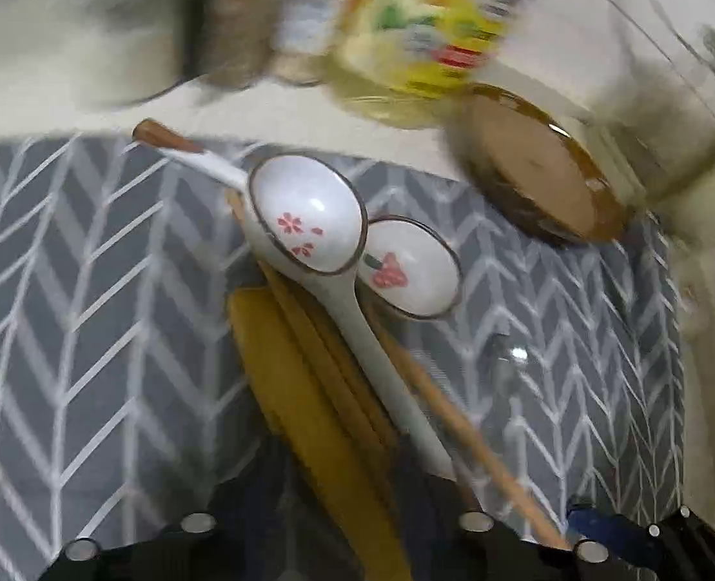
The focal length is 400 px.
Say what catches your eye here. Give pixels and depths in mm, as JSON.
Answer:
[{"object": "wooden chopstick", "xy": [467, 426], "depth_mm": 157}, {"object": "wooden spatula", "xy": [338, 458], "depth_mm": 118}]

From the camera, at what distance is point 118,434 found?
0.110 m

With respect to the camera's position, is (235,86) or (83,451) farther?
(235,86)

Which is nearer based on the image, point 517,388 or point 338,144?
point 517,388

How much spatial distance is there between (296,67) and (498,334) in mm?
200

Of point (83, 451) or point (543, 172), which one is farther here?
point (543, 172)

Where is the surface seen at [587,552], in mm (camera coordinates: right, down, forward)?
(50, 53, 60)

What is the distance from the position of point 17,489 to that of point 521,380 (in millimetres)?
222

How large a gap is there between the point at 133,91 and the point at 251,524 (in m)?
0.223

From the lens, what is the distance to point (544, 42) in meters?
0.270

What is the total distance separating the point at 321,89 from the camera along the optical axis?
24.2 cm

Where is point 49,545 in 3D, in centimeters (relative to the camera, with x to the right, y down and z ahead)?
(-10.2, 8.0, 8.1)

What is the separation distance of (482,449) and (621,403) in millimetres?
127

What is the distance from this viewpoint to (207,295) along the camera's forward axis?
14.6cm

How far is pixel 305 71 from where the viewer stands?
228mm

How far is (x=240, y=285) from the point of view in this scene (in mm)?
153

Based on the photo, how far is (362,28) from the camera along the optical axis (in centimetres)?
19.8

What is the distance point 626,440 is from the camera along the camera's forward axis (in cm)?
19.7
